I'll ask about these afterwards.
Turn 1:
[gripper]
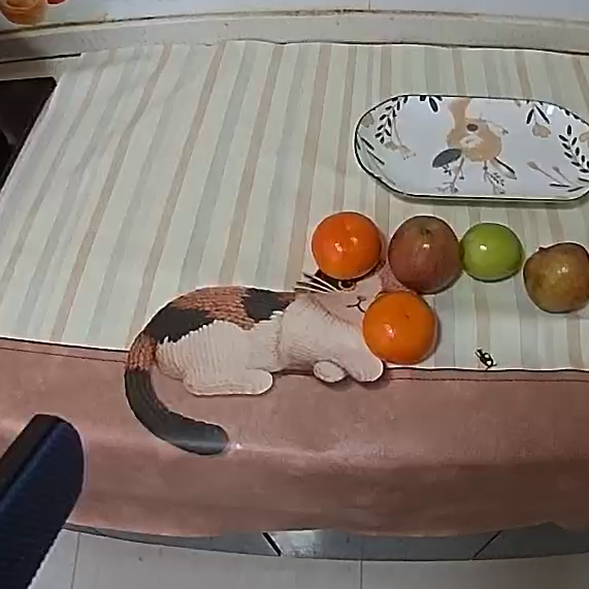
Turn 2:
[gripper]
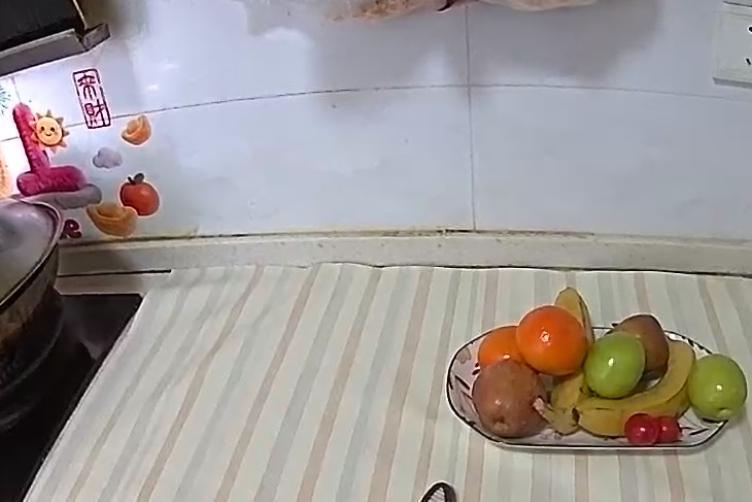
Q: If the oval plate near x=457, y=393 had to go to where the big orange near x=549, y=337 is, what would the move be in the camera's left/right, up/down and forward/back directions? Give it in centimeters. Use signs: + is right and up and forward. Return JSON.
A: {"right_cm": 7.9, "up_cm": 5.2, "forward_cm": -5.5}
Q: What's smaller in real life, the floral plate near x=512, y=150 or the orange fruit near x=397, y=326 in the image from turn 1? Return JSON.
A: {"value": "orange fruit"}
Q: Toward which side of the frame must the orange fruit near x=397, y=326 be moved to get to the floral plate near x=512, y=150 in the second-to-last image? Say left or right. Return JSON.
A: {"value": "right"}
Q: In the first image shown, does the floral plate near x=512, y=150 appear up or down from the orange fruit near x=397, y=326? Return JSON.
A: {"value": "up"}
